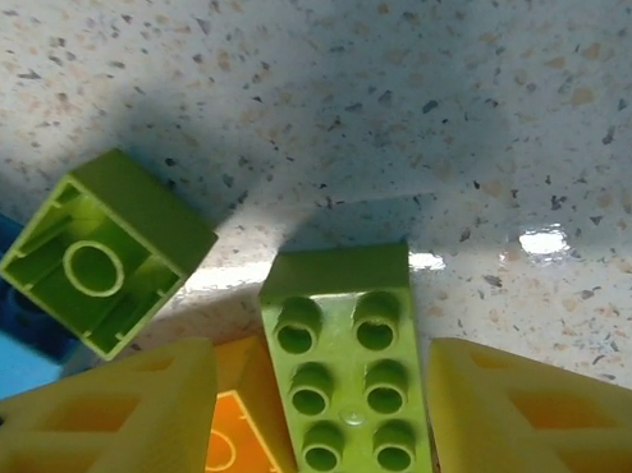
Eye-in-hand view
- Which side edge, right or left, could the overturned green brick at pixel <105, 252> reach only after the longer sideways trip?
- Right
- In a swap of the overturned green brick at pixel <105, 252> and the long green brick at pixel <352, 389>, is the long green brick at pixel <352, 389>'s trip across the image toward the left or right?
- Left
